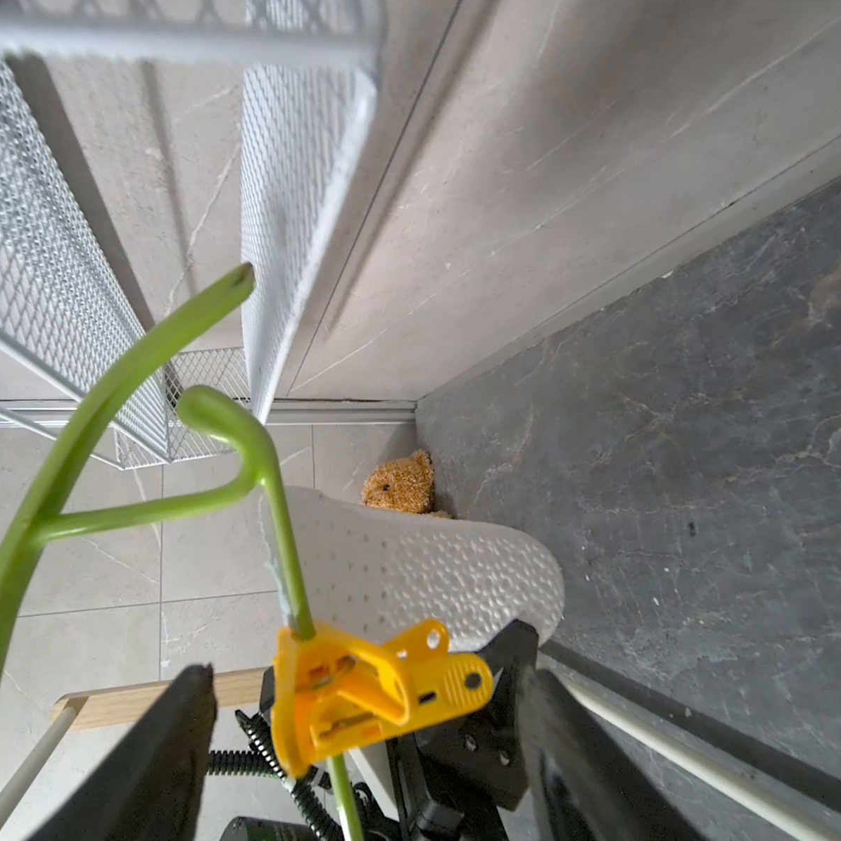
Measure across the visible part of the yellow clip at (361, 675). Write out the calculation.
Real span ~ 5.8 cm
Edges: (273, 708), (448, 643)
Apparent span = sqrt((448 - 273)**2 + (708 - 643)**2) = 187 px
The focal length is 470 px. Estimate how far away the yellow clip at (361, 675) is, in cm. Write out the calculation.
Depth = focal length * real span / apparent span = 470 * 5.8 / 187 = 14.6 cm
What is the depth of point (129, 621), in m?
0.735
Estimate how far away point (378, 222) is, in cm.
32.3
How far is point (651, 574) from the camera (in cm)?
36.2
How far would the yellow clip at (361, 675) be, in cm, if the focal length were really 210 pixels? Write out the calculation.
Depth = focal length * real span / apparent span = 210 * 5.8 / 187 = 6.5 cm
